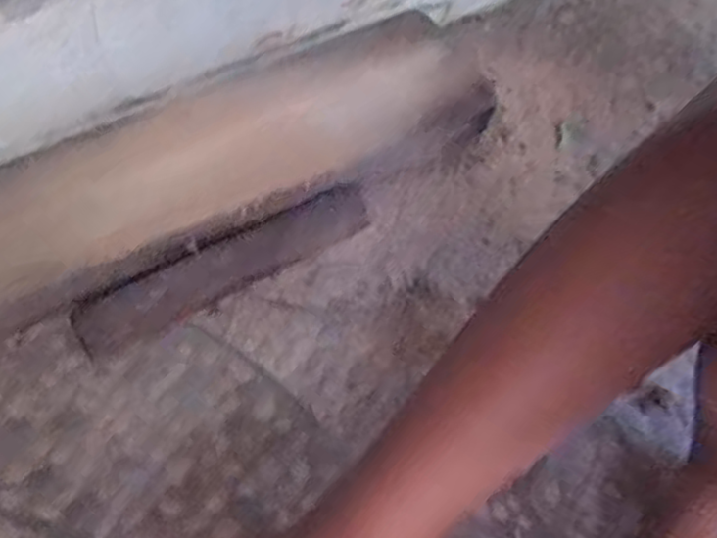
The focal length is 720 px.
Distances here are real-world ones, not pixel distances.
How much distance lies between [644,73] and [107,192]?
404mm

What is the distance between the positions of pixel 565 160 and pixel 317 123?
0.18 meters

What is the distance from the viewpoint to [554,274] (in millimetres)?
308

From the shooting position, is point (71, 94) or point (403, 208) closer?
point (71, 94)

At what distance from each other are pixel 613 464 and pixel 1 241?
0.38 metres

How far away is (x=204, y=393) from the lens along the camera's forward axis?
424 millimetres

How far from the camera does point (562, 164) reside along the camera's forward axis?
0.54 m

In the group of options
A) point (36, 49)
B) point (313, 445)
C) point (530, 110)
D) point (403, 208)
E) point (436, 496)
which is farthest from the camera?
point (530, 110)

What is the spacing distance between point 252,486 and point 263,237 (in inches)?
6.14

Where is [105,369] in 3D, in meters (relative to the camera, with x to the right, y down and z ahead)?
(-0.154, 0.062, 0.416)

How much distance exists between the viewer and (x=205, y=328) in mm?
442

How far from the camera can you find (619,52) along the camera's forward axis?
0.60 metres

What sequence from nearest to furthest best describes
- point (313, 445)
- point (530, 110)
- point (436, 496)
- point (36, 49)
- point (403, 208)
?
1. point (436, 496)
2. point (36, 49)
3. point (313, 445)
4. point (403, 208)
5. point (530, 110)

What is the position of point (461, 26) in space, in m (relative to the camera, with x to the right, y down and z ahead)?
(0.076, -0.188, 0.589)

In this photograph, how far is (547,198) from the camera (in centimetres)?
52.1

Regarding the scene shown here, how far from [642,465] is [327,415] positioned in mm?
173

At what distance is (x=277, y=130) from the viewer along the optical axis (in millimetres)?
484

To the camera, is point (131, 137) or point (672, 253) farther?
point (131, 137)

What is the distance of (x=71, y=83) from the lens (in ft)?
1.35

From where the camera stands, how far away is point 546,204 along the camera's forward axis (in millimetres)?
518

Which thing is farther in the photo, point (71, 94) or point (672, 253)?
point (71, 94)

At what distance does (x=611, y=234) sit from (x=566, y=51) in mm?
331

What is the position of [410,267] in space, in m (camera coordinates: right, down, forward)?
(0.031, -0.001, 0.484)
